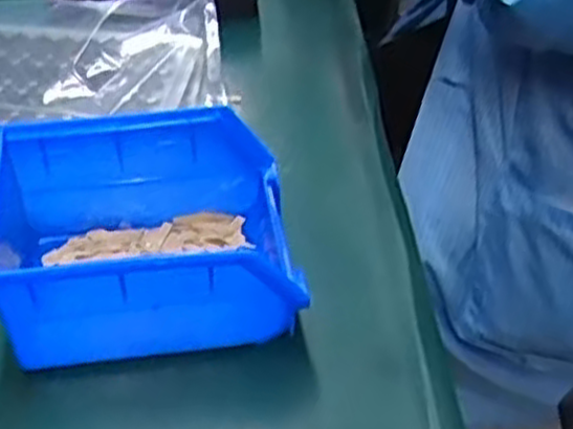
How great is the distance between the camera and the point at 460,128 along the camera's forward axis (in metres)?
0.748

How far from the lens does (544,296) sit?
75.0 cm

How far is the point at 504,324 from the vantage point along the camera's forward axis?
77.9cm

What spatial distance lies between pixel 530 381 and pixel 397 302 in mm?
498

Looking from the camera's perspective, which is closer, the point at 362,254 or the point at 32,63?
the point at 362,254

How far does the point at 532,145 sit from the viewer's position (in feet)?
2.287

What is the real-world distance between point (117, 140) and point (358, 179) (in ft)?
0.486

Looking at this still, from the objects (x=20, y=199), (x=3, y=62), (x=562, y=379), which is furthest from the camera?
(x=562, y=379)

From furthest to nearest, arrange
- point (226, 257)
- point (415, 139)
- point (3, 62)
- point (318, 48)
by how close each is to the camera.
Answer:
point (415, 139) > point (318, 48) > point (3, 62) > point (226, 257)

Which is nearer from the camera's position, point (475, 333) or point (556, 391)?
point (475, 333)

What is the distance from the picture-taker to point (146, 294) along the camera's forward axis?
0.351 metres

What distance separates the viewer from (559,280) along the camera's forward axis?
73.8 centimetres

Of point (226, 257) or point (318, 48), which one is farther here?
point (318, 48)

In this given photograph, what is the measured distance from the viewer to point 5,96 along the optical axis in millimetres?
516

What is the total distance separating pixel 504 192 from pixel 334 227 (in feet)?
0.995

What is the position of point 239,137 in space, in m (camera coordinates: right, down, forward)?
(-0.024, -0.039, 0.421)

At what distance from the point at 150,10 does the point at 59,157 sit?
0.200 m

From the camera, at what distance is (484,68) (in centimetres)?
71.3

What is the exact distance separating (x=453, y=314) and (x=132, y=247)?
1.452ft

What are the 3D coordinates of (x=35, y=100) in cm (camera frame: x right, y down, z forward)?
(-15.7, -7.1, 51.6)

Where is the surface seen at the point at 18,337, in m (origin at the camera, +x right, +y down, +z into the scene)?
(-0.117, 0.054, 0.361)

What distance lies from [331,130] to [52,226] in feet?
0.616

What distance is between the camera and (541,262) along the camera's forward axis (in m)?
0.727
